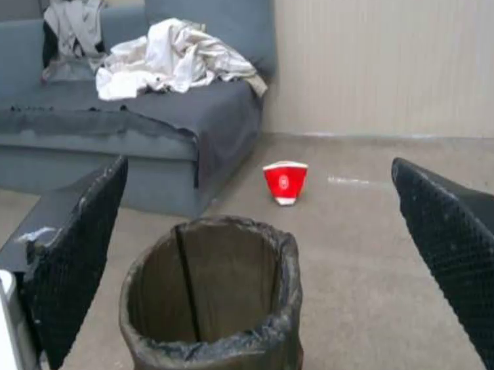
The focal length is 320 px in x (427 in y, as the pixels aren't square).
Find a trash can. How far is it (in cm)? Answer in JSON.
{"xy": [211, 297], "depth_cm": 56.8}
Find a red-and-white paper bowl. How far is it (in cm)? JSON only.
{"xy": [286, 176], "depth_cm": 110.1}
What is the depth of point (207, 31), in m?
1.49
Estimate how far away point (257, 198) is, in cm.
116.6
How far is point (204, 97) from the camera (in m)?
1.18
